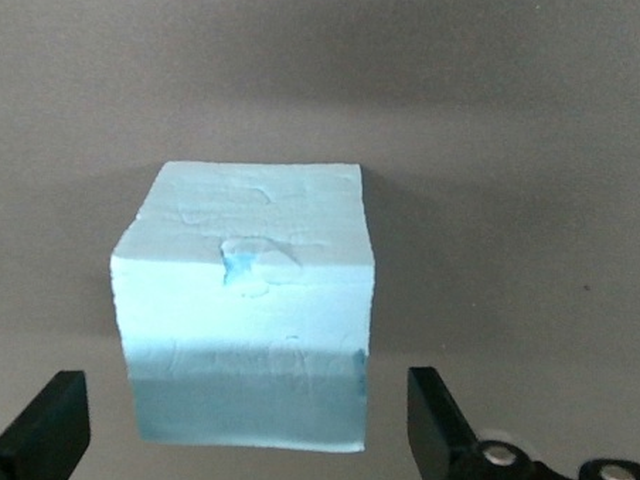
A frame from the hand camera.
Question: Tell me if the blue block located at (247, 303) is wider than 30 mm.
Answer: Yes.

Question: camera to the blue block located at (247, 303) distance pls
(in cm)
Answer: 12.0 cm.

